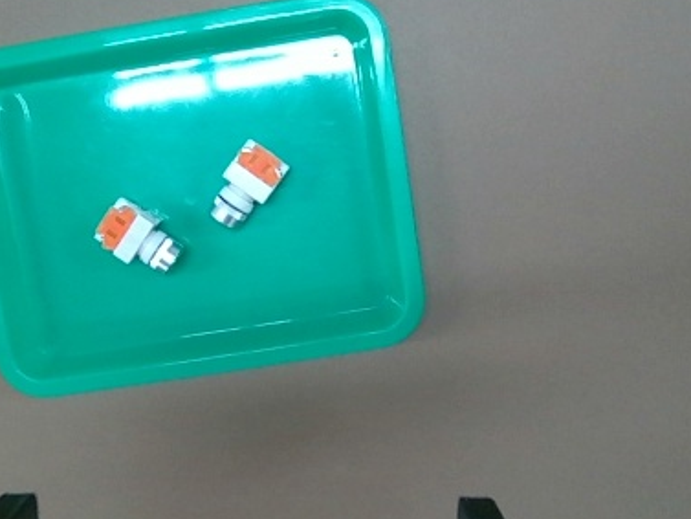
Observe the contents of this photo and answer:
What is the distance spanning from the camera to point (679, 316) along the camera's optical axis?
582 mm

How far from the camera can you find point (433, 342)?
1.882ft

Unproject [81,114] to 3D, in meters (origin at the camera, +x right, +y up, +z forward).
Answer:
(-0.204, 0.112, 0.532)

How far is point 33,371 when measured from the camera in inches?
21.03

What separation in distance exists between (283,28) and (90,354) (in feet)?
0.968

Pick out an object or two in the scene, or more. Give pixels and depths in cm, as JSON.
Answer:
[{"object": "green tray", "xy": [15, 331], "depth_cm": 53.1}]

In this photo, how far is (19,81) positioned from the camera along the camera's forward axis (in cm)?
52.0

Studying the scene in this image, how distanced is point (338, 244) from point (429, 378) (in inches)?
5.15

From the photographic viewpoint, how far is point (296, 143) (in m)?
0.546

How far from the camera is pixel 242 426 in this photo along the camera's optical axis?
0.574 metres

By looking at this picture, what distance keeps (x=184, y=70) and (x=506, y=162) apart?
258 millimetres

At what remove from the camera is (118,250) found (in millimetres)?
519

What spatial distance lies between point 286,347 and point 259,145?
153 mm

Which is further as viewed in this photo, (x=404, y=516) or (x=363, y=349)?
(x=404, y=516)

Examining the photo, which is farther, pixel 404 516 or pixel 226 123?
pixel 404 516

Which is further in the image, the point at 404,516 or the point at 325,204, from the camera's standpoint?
the point at 404,516

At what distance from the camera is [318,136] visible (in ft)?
1.792

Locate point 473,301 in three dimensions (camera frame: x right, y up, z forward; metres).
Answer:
(0.100, -0.033, 0.571)
